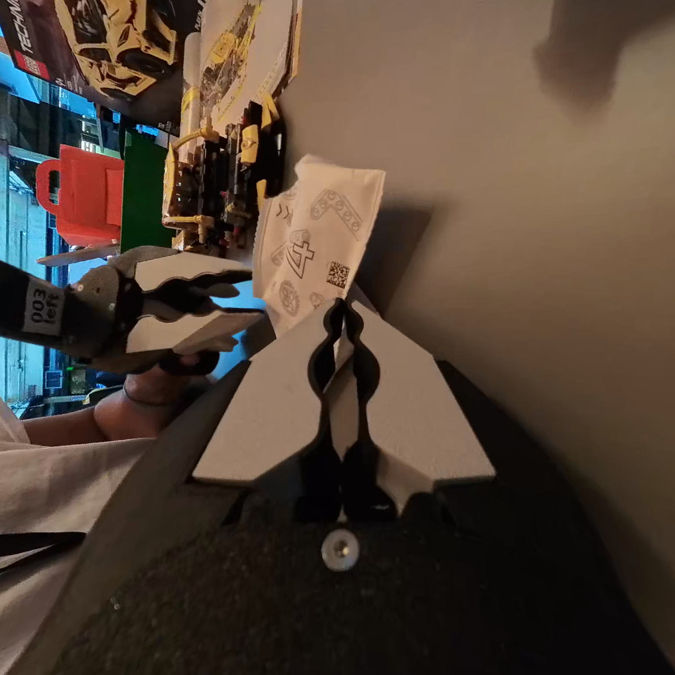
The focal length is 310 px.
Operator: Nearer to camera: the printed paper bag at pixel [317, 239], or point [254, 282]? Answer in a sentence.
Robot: The printed paper bag at pixel [317, 239] is in front.
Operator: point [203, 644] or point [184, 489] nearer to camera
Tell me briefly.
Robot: Closer: point [203, 644]
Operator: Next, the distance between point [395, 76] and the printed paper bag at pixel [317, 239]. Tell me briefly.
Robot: Around 0.086 metres.
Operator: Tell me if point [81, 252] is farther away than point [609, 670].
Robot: Yes.
